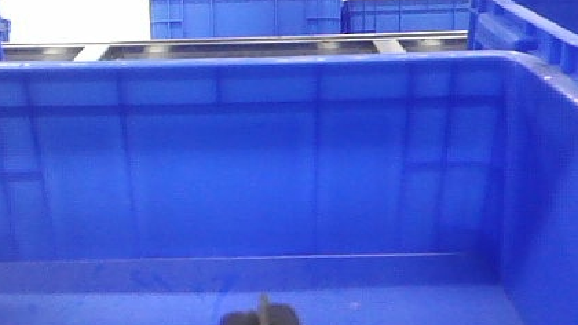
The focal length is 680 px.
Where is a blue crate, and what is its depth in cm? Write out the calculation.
Location: (245, 7)
Edges: (151, 11), (341, 6)
Span in pixels = √((341 - 151)² + (11 - 6)²) = 190 px
Real span ≈ 41.8 cm
Distance from the camera = focal length × real span / span in pixels = 680 × 41.8 / 190 = 149.6 cm
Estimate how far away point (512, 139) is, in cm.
46.8
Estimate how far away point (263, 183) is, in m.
0.51
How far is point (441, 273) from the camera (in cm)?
50.8
